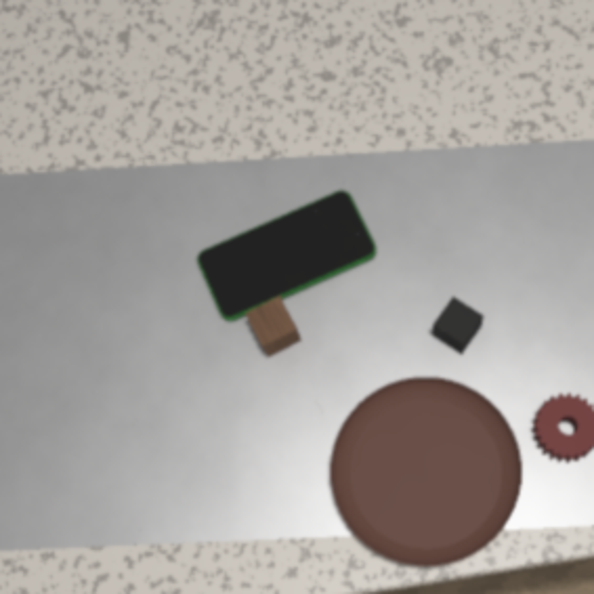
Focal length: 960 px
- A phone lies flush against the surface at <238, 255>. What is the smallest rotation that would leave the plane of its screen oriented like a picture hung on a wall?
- About 90°
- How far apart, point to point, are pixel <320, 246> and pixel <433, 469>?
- About 21 cm
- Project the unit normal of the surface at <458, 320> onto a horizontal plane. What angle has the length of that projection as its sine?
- About 0°
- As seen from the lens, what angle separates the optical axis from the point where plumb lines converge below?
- About 22°
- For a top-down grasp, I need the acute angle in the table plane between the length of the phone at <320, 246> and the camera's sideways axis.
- About 23°
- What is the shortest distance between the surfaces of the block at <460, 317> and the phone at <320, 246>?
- About 8 cm
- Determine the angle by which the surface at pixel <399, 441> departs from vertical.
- About 90°
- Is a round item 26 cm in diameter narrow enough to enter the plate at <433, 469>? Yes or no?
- No
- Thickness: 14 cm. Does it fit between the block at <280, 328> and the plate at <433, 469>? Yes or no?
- No
